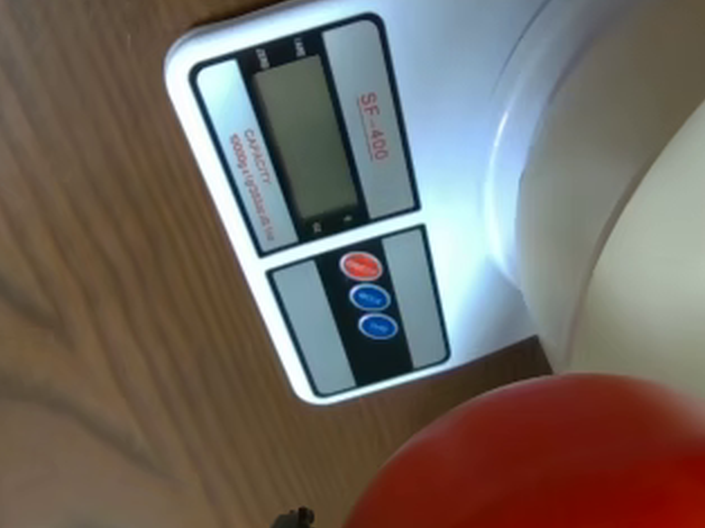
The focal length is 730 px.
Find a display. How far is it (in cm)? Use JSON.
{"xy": [299, 115], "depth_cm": 21.2}
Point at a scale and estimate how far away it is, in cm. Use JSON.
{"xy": [369, 97], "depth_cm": 21.3}
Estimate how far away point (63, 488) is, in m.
0.298
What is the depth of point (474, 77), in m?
0.217
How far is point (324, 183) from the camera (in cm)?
22.8
